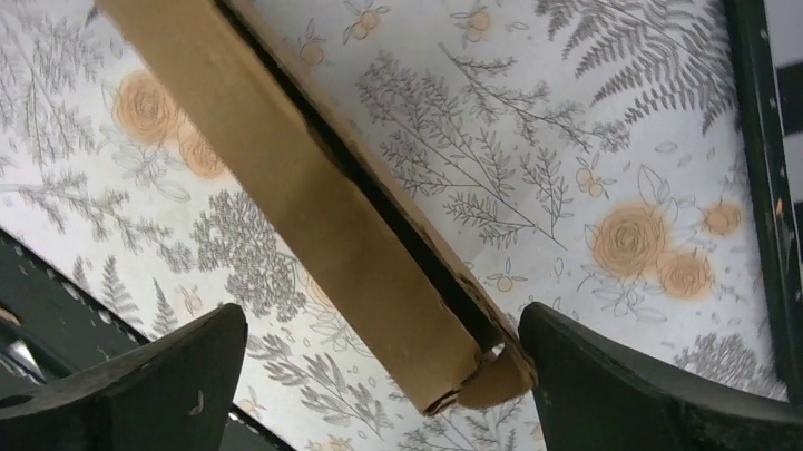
Query: Would the gripper still be short of the chessboard at (787, 12) after advancing 210 millimetres in the direction it points? (Y/N)
Result: N.
Query: How far away along the pointing direction is the box at (374, 254) from the gripper fingertips?
Result: ~16 millimetres.
Query: How far laterally do the gripper fingers have to travel to be aligned with the chessboard at (787, 12)?
Result: Right: 206 millimetres.
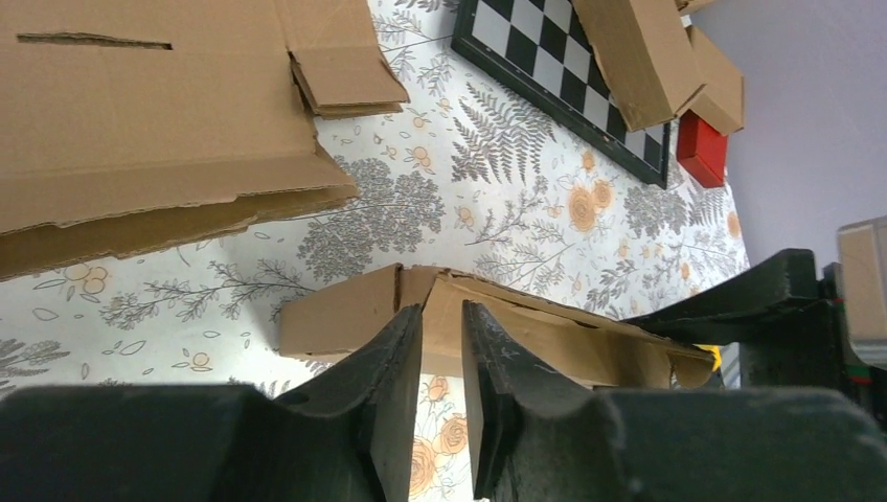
Query: Would the gripper still be short of the chessboard at (519, 37) after advancing 800 millimetres in the direction it points? (Y/N)
Result: N.
Query: How far away along the pointing direction is the paper box at (161, 149) from the gripper fingertips?
Result: ~98 millimetres.
Query: How far laterally do the gripper fingers have to travel to be aligned with the chessboard at (519, 37)?
Result: Right: 66 millimetres.
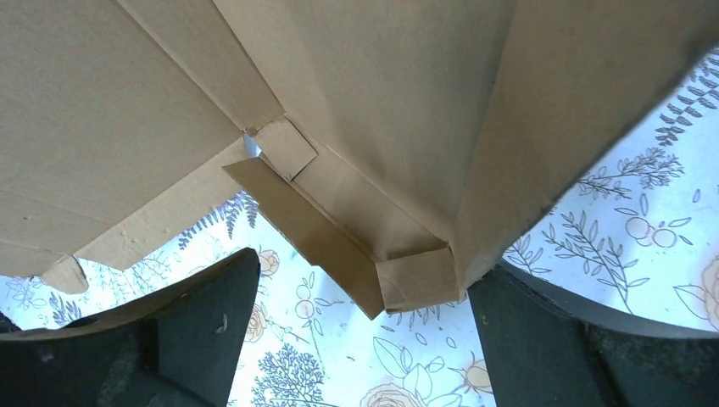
Query: Would the gripper still be short of the box at (141, 97) after advancing 100 millimetres in the direction it points? (Y/N)
Result: N.
Query: How far away along the pointing direction is the cardboard strip at (318, 239) from the gripper fingertips?
Result: ~31 millimetres.
Query: How far laterally do the gripper fingers have to travel to be aligned with the box at (141, 97)?
Result: Left: 97 millimetres.
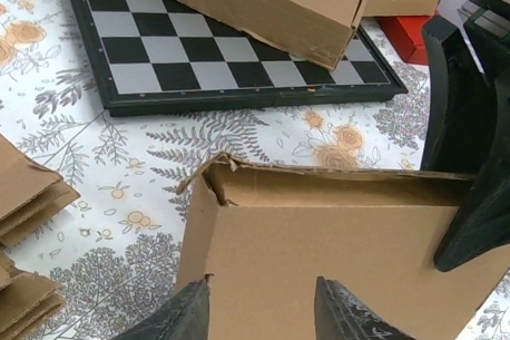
Query: Would the gripper still be short of the chessboard at (176, 64) after advancing 400 millimetres in the direction it points? (Y/N)
Result: N.
Query: How far away along the pointing direction is the box at (287, 224) from the gripper fingertips?
Result: ~59 millimetres.
Query: How far laterally do the gripper fingers have to travel to be aligned with the box at (287, 224)?
Result: Right: 11 millimetres.
